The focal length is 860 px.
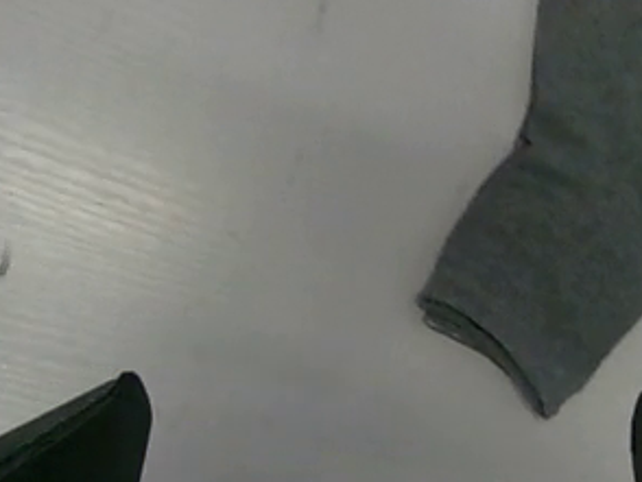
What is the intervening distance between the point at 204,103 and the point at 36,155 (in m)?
0.060

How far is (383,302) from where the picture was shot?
1.070ft

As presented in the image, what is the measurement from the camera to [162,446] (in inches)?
12.08

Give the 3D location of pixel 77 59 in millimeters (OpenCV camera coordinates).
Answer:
(-83, -62, 312)

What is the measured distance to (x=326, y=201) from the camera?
32.4 cm

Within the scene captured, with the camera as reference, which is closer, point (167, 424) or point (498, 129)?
point (167, 424)

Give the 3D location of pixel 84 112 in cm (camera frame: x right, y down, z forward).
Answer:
(-8.1, -4.4, 31.1)

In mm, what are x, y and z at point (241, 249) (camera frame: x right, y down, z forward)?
(-28, 4, 317)

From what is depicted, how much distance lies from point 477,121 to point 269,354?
122 millimetres

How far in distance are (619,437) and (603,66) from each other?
154 mm

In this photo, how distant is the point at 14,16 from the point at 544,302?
0.216m

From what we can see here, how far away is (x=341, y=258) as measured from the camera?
1.063ft

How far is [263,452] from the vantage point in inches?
12.35

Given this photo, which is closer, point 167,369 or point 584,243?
point 167,369

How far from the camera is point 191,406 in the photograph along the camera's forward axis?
1.017ft

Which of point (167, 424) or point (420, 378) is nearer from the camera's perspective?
point (167, 424)

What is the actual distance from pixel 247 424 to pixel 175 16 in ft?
0.486

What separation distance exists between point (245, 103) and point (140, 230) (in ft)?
0.194

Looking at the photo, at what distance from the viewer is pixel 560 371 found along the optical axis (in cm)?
32.8

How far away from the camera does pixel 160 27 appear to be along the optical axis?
31.8 centimetres

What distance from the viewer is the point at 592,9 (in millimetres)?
347
